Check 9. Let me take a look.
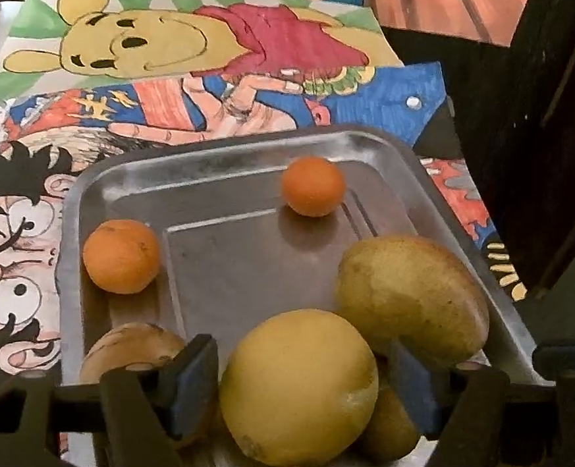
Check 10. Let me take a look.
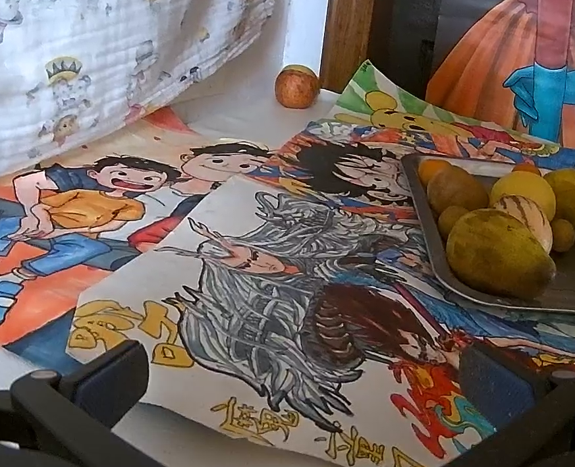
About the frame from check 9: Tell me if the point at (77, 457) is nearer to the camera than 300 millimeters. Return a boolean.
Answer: true
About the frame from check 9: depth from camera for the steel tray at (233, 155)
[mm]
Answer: about 285 millimeters
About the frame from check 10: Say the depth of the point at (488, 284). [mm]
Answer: about 263 millimeters
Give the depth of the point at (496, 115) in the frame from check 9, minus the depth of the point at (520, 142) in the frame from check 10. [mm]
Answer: 177 millimeters
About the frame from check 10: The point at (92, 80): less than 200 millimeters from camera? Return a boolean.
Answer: false
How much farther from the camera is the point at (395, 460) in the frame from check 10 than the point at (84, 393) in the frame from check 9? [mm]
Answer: 60 millimeters
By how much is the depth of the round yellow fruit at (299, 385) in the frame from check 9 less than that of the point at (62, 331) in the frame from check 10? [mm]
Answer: 55 millimeters
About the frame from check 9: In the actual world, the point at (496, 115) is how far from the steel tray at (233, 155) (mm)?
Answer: about 776 millimeters
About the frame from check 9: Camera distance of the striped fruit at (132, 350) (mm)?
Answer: about 160 millimeters
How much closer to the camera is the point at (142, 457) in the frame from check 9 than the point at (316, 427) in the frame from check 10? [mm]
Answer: 94 millimeters
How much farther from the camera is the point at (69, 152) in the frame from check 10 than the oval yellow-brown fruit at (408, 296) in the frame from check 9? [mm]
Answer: 213 millimeters
